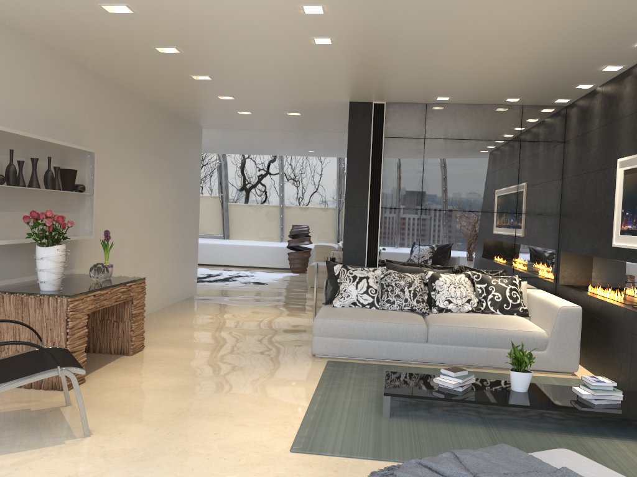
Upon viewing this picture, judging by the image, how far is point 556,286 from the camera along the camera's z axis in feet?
21.9

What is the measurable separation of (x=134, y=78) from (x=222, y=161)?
834 centimetres

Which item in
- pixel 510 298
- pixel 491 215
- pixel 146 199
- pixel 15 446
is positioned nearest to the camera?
pixel 15 446

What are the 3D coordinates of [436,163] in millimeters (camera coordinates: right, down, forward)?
(1452, -923, 6794)

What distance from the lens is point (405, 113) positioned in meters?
6.81

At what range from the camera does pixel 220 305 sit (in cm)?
863

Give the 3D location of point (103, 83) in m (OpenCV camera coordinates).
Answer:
(-2.39, -1.72, 6.13)

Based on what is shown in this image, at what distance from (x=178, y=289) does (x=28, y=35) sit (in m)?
4.79

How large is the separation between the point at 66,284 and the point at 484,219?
471 cm

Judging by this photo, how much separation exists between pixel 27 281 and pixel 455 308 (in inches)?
167

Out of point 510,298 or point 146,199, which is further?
point 146,199

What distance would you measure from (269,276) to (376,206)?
6416mm

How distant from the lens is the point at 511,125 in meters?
6.68

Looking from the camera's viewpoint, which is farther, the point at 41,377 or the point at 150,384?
the point at 150,384

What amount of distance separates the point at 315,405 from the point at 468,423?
112 cm

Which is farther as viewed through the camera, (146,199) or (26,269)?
(146,199)

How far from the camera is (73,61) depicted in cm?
551

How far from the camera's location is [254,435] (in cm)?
358

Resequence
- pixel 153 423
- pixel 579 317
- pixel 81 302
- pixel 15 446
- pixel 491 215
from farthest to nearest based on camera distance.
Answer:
pixel 491 215, pixel 579 317, pixel 81 302, pixel 153 423, pixel 15 446

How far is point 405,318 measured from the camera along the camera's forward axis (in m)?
5.62

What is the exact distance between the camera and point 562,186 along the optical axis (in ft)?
21.8

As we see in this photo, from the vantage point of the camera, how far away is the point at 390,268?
6.58 meters

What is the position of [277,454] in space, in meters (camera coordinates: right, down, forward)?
(-0.24, 1.30, 3.31)
